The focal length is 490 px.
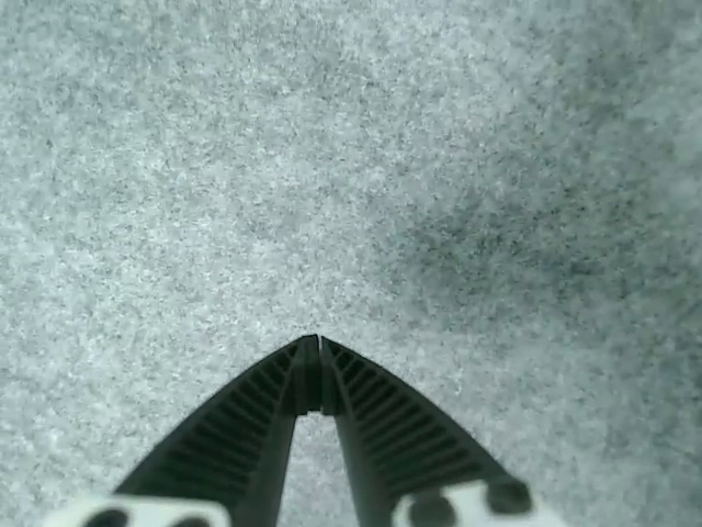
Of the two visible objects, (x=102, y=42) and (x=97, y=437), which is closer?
(x=102, y=42)

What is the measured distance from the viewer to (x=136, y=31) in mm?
171

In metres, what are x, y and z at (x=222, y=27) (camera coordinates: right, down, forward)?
(-0.043, -0.080, 0.169)

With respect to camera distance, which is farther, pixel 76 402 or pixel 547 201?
pixel 76 402

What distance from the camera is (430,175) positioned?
170mm

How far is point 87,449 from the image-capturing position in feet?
0.65

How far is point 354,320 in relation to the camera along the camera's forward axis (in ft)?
0.59

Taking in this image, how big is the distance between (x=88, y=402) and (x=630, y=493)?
0.682 feet

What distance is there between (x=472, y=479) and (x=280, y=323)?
0.11m

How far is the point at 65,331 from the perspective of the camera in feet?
0.63

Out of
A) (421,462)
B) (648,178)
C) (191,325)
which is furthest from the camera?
(191,325)

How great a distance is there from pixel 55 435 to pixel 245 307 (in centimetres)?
9.5

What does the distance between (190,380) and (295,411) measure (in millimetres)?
88

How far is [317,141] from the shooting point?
17.2 centimetres

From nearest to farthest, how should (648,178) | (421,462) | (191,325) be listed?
1. (421,462)
2. (648,178)
3. (191,325)

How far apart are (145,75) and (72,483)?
0.533ft

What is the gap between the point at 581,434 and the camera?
0.589 feet

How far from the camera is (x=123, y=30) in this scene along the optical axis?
0.17 m

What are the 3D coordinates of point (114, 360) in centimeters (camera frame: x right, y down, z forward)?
(-9.0, 3.7, 19.2)

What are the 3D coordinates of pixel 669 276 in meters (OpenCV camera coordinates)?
(0.109, 0.004, 0.169)

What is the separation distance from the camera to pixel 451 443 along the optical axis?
9.0cm

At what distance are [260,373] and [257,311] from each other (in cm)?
7.2

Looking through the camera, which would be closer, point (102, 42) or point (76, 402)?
point (102, 42)
